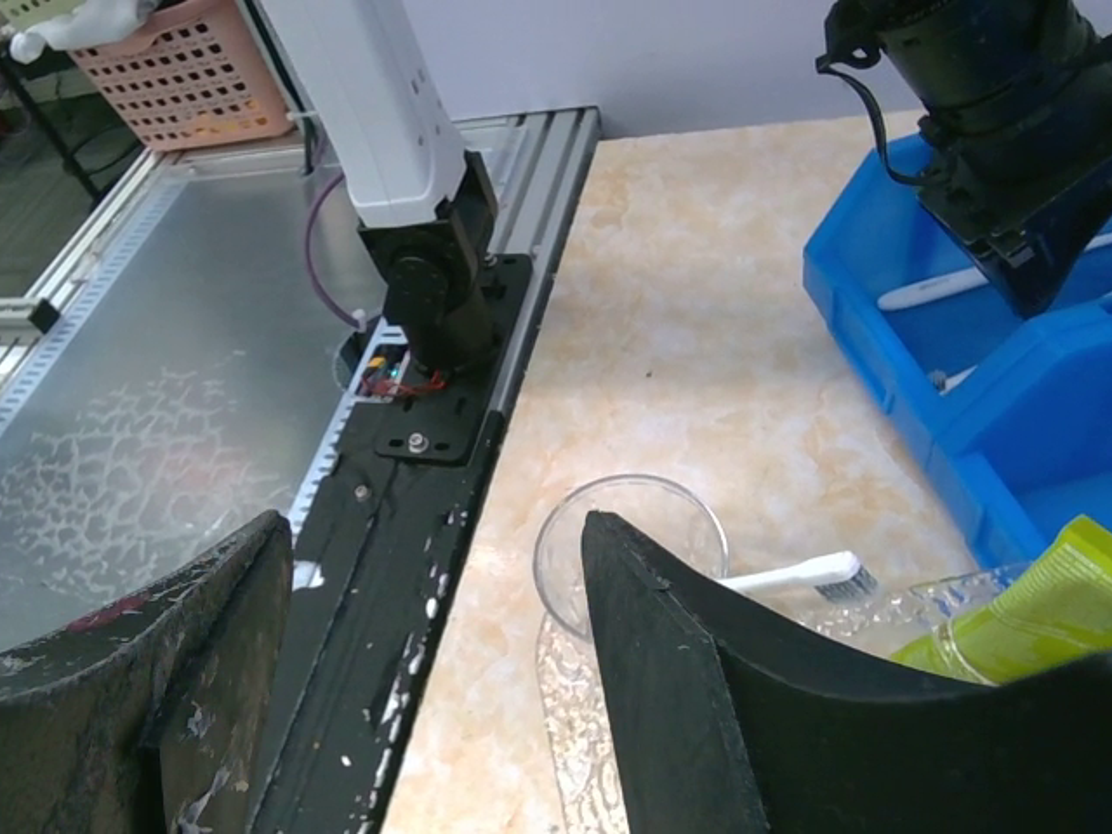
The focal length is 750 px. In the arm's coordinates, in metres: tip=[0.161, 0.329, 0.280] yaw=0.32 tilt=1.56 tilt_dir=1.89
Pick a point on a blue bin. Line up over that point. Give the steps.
Blue bin: pixel (1057, 438)
Going straight down, the gripper lands at: (605, 820)
Error right in the image ≈ 0.231 m
Error up in the image ≈ 0.131 m
Image right, in the arm's axes = (cos(yaw), sin(yaw)) = (cos(0.32), sin(0.32)) = (0.949, 0.315)
Image up, in the arm's axes = (-sin(yaw), cos(yaw)) = (-0.315, 0.949)
Move = error right × image right + error up × image up = 0.231 × (0.949, 0.315) + 0.131 × (-0.315, 0.949) = (0.178, 0.197) m
Target = tip + move = (0.161, 0.329) + (0.178, 0.197) = (0.339, 0.526) m
Length of the move = √(0.178² + 0.197²) = 0.266 m
Lined up before the move (within 0.02 m)? 0.266 ≥ 0.02, so no
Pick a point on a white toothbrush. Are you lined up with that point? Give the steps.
White toothbrush: pixel (944, 285)
Going straight down, the gripper lands at: (605, 820)
Error right in the image ≈ 0.244 m
Error up in the image ≈ 0.275 m
Image right, in the arm's axes = (cos(yaw), sin(yaw)) = (cos(0.32), sin(0.32)) = (0.949, 0.315)
Image up, in the arm's axes = (-sin(yaw), cos(yaw)) = (-0.315, 0.949)
Move = error right × image right + error up × image up = 0.244 × (0.949, 0.315) + 0.275 × (-0.315, 0.949) = (0.145, 0.338) m
Target = tip + move = (0.161, 0.329) + (0.145, 0.338) = (0.306, 0.667) m
Length of the move = √(0.145² + 0.338²) = 0.368 m
Lined up (within 0.02 m)? 0.368 ≥ 0.02, so no
